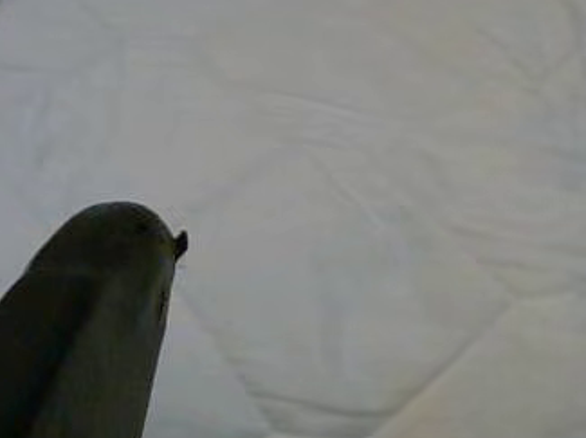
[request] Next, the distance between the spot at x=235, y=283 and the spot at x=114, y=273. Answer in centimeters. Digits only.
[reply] 21.3
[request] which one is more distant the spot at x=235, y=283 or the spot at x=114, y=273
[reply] spot at x=235, y=283
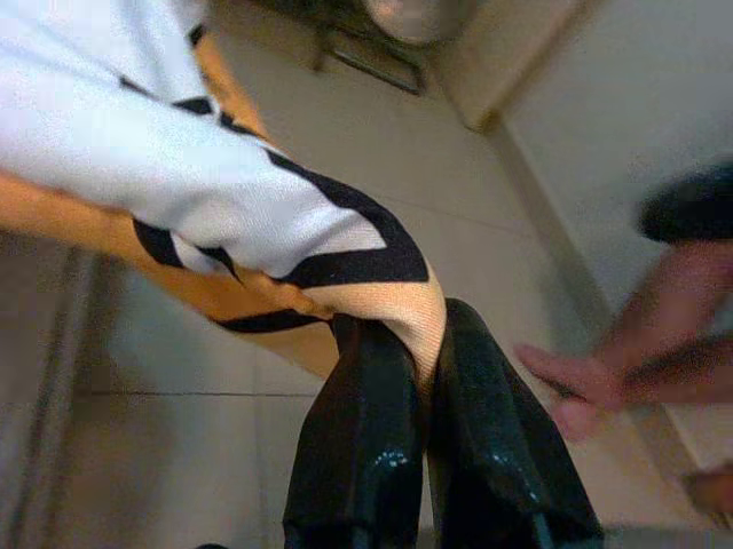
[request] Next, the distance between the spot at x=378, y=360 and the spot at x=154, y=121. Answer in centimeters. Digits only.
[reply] 5.6
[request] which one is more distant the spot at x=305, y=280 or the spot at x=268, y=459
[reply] spot at x=268, y=459
